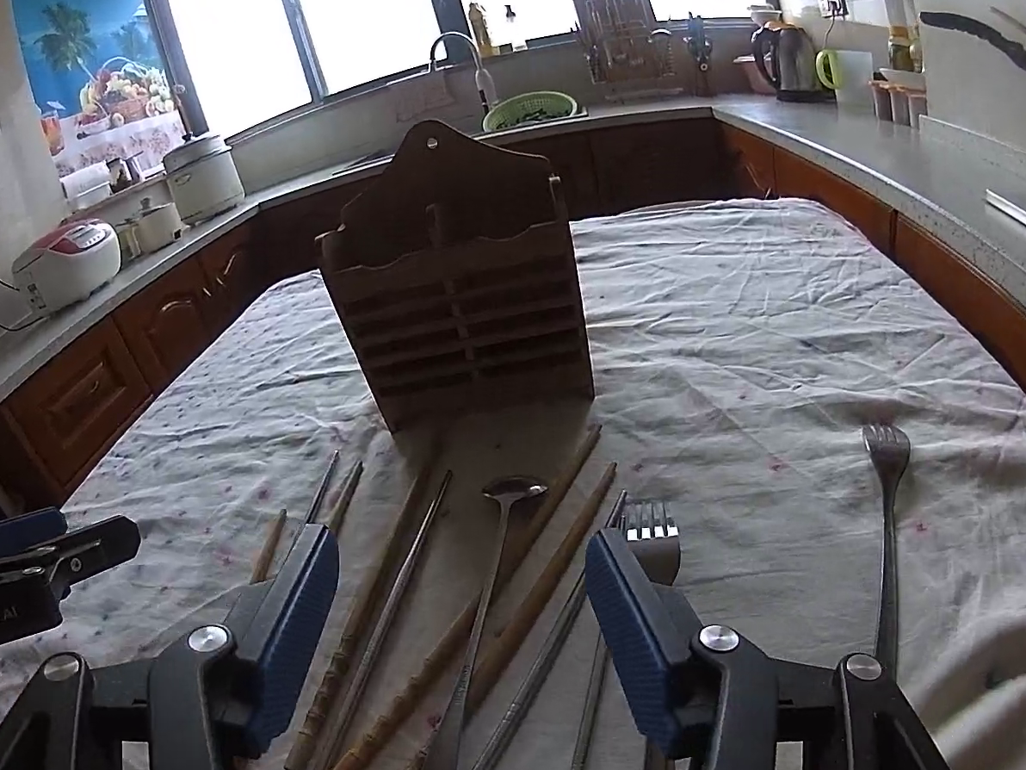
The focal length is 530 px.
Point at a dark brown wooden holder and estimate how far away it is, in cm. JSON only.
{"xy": [449, 267], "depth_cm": 29.6}
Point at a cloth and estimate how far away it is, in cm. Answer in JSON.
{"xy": [750, 333], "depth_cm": 34.3}
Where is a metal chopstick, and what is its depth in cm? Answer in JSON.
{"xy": [330, 742], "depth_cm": 18.1}
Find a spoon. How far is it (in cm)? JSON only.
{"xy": [440, 765], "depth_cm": 16.5}
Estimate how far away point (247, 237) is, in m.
1.56
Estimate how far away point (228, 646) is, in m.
0.07
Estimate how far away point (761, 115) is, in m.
0.91
